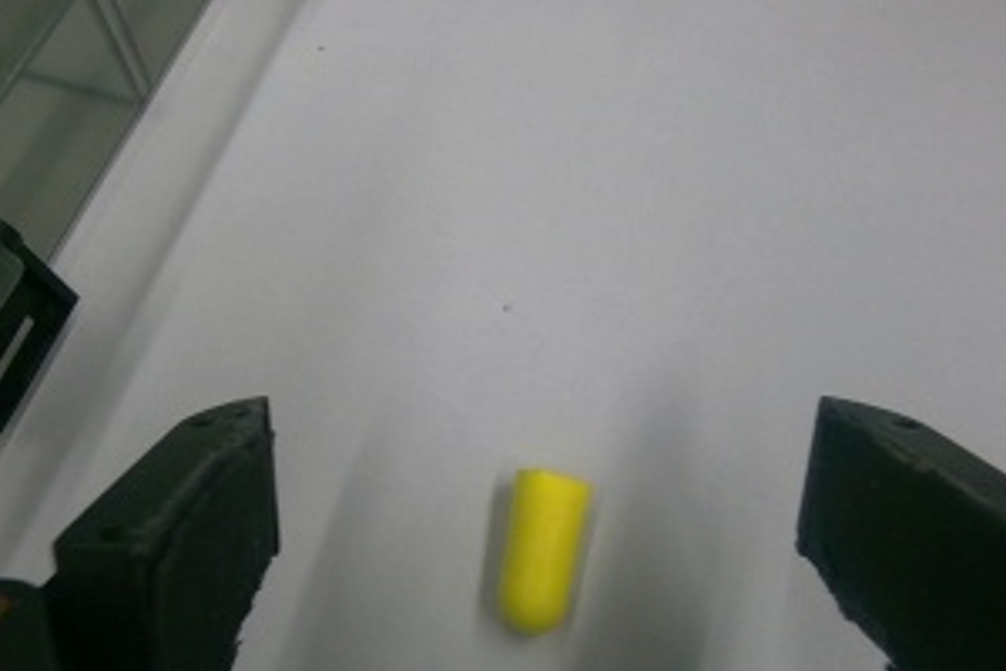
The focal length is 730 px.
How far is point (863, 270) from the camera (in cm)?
14.9
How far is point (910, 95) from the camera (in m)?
0.166
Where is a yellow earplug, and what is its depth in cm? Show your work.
Pixel: (541, 538)
Edge pixels: (526, 633), (555, 474)
Span in pixels = √((555 − 526)² + (633 − 474)²) = 162 px
True span ≈ 2.5 cm
Depth = focal length × true span / span in pixels = 730 × 2.5 / 162 = 11.3 cm
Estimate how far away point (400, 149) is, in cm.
15.0
